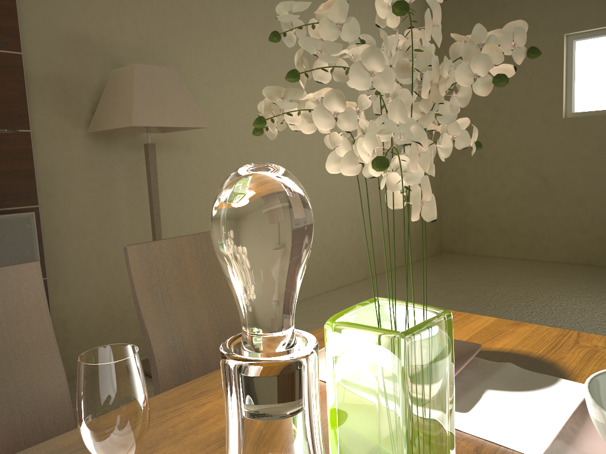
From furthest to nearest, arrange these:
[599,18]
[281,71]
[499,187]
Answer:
[499,187] > [599,18] > [281,71]

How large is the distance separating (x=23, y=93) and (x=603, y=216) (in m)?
5.22

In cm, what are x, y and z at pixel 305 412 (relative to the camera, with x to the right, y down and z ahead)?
(0, 9, 26)

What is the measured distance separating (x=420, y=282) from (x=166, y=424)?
14.4 ft

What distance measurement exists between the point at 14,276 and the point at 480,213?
570 centimetres

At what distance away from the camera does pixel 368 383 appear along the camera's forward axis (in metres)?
0.57

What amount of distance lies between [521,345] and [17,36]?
2.84 metres

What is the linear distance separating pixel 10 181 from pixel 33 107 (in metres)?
0.43

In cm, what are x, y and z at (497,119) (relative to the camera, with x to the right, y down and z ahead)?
(219, -121, 590)

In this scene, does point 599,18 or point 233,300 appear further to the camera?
point 599,18

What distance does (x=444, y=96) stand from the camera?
629cm

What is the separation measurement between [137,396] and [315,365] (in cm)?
37

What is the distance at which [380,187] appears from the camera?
51 centimetres

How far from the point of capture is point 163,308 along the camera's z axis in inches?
57.1

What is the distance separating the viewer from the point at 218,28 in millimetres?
3774

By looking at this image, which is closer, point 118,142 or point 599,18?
point 118,142

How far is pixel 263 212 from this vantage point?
236 millimetres

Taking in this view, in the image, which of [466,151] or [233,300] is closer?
[233,300]

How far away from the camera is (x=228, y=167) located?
3909mm

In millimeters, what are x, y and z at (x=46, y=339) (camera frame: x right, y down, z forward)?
(-593, 261, 1213)

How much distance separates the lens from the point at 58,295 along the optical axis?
3020 millimetres

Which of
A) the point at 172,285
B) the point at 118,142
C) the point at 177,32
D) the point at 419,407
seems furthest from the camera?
the point at 177,32

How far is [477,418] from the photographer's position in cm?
85
